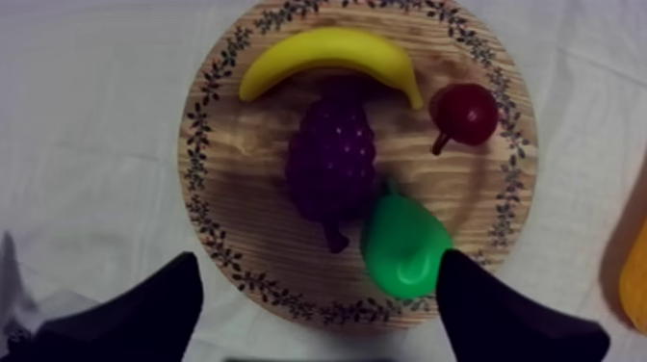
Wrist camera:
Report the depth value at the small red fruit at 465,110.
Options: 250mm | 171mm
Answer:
250mm
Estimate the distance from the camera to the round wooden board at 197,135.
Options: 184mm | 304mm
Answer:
304mm
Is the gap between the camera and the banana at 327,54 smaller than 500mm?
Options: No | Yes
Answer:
Yes
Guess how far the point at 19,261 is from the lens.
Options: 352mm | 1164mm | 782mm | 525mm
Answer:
352mm
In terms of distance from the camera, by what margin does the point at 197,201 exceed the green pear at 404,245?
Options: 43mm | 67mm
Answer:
67mm
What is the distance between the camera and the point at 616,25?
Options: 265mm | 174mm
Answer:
265mm
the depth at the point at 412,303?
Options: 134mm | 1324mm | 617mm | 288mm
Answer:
288mm
